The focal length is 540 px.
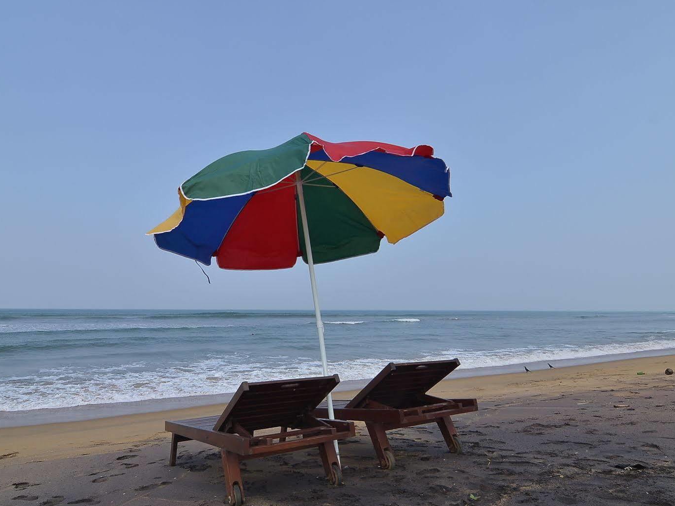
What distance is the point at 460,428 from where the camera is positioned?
6371 millimetres

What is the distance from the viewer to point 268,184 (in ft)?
11.3

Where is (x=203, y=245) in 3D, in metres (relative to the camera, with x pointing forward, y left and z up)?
(5.14, 1.29, 0.07)

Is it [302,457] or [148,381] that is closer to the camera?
[302,457]

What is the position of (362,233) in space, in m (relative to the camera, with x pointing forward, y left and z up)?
(5.68, -0.26, 0.20)

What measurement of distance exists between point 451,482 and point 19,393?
10.3 meters

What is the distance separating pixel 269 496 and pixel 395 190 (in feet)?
9.36

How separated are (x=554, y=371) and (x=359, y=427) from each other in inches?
378

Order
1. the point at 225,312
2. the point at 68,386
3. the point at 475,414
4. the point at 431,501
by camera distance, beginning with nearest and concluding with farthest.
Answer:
the point at 431,501
the point at 475,414
the point at 68,386
the point at 225,312

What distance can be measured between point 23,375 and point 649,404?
13.8 m

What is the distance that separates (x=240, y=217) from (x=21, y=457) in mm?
3904

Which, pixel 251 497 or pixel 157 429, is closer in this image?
pixel 251 497

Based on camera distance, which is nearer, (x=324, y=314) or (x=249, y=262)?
(x=249, y=262)

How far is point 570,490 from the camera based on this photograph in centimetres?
379

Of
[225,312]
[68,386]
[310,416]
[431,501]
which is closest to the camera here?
[431,501]

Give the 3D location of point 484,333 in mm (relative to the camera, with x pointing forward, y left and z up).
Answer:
(30979, -8406, -4642)

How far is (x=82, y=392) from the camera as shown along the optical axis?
452 inches

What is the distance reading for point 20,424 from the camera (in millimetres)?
8560

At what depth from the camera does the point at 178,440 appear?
16.7 feet

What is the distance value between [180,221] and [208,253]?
1.27 meters

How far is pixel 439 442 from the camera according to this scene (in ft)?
18.6

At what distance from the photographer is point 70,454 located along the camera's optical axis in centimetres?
609

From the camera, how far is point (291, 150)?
361 cm
